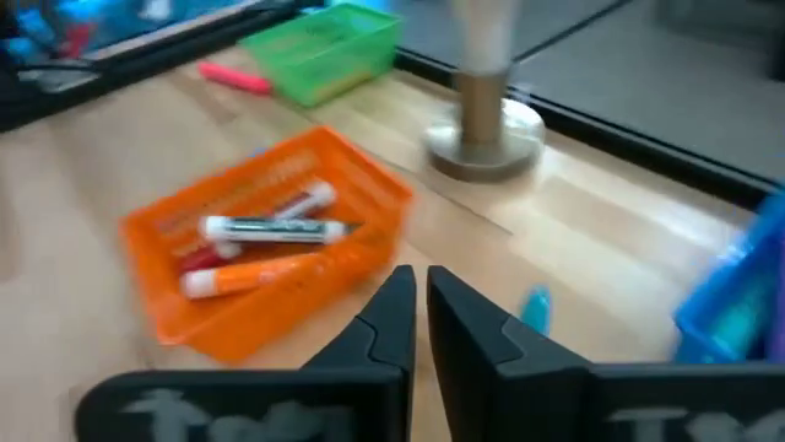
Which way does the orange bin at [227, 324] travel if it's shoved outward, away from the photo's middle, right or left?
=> Left
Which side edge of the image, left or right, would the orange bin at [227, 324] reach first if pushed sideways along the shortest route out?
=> Left
